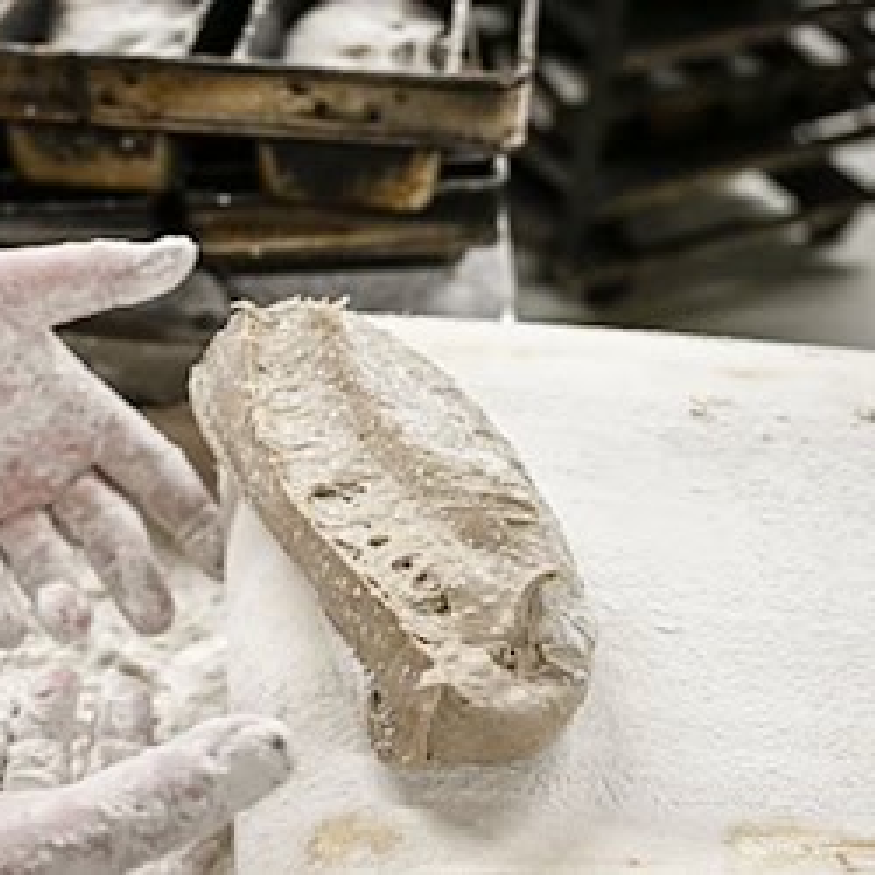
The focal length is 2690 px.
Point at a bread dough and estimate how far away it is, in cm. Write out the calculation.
Pixel: (404, 530)
Edge pixels: (253, 309), (547, 743)
Size in the image = √((547 − 253)² + (743 − 309)²) = 524 px
Actual size ≈ 22.0 cm
Distance = focal length × actual size ÷ size in the image = 2690 × 22.0 ÷ 524 = 112.9 cm
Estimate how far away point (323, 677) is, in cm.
113.6
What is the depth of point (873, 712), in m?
1.102
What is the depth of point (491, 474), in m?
1.148
